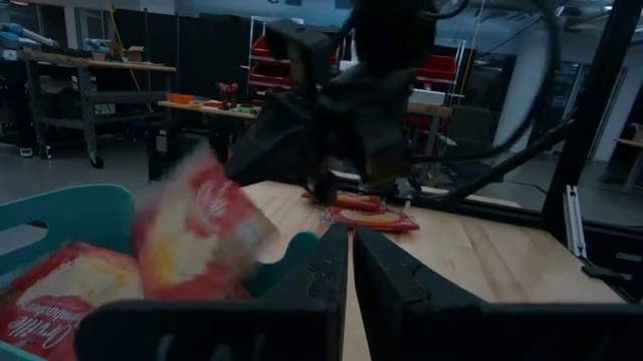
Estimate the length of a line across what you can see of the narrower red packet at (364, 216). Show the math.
Physical size ≈ 17.1 cm
Edges: (326, 213), (416, 222)
Size in pixels = √((416 - 326)² + (222 - 213)²) = 90 px
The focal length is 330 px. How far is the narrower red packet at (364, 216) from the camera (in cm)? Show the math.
Distance = focal length · physical size / size in pixels = 330 · 17.1 / 90 = 62.7 cm
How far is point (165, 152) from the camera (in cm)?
283.2
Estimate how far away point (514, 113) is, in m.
4.46
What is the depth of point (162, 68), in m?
3.50
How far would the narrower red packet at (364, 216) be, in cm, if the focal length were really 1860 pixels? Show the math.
Distance = focal length · physical size / size in pixels = 1860 · 17.1 / 90 = 353.4 cm
